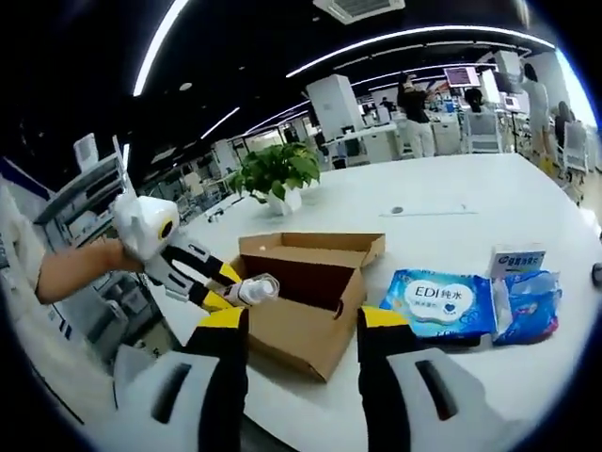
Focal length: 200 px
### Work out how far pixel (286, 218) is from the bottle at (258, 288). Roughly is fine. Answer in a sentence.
A straight line from pixel (286, 218) to the bottle at (258, 288) would be 58 cm long.

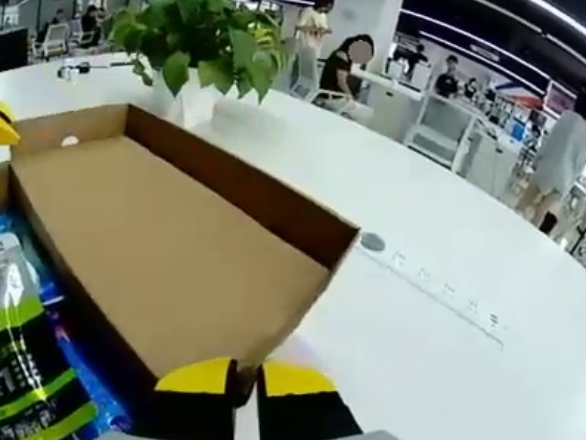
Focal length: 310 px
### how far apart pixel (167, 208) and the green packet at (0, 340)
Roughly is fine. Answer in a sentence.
As the crow flies, pixel (167, 208) to the green packet at (0, 340) is 16 cm.

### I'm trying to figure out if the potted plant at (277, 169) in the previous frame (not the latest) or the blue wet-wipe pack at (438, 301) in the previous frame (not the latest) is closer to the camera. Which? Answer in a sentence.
The potted plant at (277, 169) in the previous frame (not the latest) and the blue wet-wipe pack at (438, 301) in the previous frame (not the latest) differ in depth, and the closer of them is the blue wet-wipe pack.

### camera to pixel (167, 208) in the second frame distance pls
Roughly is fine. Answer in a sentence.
Seen from the camera, pixel (167, 208) in the second frame lies at a depth of 23 cm.

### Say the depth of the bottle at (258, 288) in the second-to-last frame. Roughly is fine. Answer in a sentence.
The bottle at (258, 288) in the second-to-last frame lies at roughly 21 cm from the camera.

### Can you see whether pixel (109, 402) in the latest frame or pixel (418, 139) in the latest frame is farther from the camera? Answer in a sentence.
Comparing pixel (109, 402) in the latest frame with pixel (418, 139) in the latest frame, the object at greater depth is pixel (418, 139) in the latest frame.

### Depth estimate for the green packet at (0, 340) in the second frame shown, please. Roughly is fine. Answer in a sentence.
Relative to the camera, the green packet at (0, 340) in the second frame shown sits at a depth of 11 cm.

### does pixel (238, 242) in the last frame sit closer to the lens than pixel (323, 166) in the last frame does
Yes.

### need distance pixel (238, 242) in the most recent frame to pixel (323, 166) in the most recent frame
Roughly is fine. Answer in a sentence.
Pixel (238, 242) in the most recent frame and pixel (323, 166) in the most recent frame are 40 cm apart.

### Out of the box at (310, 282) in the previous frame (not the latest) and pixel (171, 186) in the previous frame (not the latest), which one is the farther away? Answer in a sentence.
Of the box at (310, 282) in the previous frame (not the latest) and pixel (171, 186) in the previous frame (not the latest), the one with the larger depth is pixel (171, 186) in the previous frame (not the latest).

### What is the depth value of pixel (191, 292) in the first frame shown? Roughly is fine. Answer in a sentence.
The scene depth at pixel (191, 292) in the first frame shown is 21 cm.

